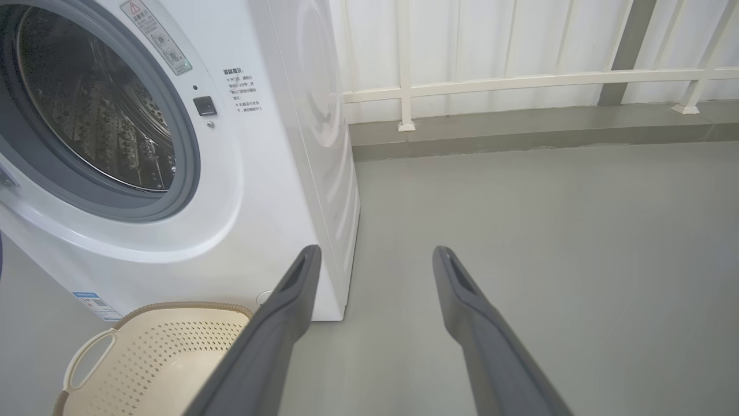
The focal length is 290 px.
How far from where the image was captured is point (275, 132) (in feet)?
1.08

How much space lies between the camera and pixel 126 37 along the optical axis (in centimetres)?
29.0

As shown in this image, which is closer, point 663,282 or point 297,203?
point 297,203

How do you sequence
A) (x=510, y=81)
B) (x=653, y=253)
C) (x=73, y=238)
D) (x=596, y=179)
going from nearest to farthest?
(x=73, y=238)
(x=653, y=253)
(x=596, y=179)
(x=510, y=81)

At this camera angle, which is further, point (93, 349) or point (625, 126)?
point (625, 126)

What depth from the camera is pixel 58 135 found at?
0.44m

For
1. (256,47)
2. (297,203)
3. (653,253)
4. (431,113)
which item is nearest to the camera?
(256,47)

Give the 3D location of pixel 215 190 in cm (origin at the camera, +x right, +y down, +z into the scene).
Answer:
(-21.8, -2.2, 40.4)

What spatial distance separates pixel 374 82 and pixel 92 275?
0.99 meters

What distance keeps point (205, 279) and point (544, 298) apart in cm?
63.0

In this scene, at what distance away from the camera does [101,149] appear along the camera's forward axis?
1.719ft

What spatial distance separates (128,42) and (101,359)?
48.8 centimetres

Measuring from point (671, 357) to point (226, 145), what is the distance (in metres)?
0.74

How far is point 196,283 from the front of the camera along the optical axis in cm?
50.3

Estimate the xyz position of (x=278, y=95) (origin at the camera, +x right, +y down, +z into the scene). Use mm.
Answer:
(-100, -124, 316)

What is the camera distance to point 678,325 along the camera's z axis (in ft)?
1.51

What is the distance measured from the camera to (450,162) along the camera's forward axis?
1.01m

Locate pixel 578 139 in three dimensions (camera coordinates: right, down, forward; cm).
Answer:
(74.8, -24.0, 99.7)

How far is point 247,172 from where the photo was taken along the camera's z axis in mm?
363

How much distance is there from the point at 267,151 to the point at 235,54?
0.349ft

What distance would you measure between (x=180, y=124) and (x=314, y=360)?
43.1cm

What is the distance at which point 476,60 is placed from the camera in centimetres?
103.2

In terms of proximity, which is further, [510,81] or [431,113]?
[431,113]
